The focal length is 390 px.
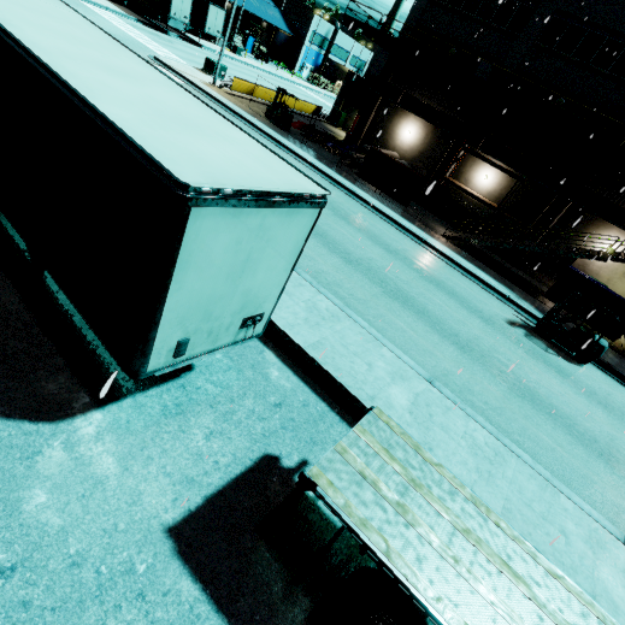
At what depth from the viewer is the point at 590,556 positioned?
24.6 ft

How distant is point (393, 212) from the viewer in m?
22.6

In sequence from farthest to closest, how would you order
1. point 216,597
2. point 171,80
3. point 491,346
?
point 491,346 → point 171,80 → point 216,597

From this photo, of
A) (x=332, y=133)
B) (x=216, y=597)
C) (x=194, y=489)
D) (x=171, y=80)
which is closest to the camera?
(x=216, y=597)

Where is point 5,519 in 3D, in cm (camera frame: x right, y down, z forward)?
(-353, 238, 413)

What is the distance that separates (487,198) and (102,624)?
31.6 meters

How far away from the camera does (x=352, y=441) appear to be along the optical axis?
5472 millimetres

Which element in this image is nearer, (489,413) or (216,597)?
(216,597)

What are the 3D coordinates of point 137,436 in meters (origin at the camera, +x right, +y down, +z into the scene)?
(-2.73, 1.94, 5.78)

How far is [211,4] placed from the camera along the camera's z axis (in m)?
44.6

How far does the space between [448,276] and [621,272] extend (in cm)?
1525

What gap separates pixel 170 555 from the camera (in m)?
4.73

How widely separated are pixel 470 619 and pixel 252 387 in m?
4.96

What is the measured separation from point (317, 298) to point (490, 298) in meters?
11.5

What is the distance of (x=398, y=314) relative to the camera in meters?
12.9

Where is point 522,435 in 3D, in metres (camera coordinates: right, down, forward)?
(5.53, 3.28, 10.39)

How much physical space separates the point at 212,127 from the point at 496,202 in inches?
1092

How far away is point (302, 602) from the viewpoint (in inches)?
197

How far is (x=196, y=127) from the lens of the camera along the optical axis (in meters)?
5.56

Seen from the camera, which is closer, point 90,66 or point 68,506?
point 68,506

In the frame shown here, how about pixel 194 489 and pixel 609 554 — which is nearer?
pixel 194 489

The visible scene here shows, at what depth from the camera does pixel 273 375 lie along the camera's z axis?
27.1ft

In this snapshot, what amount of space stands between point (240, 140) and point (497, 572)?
6951 mm
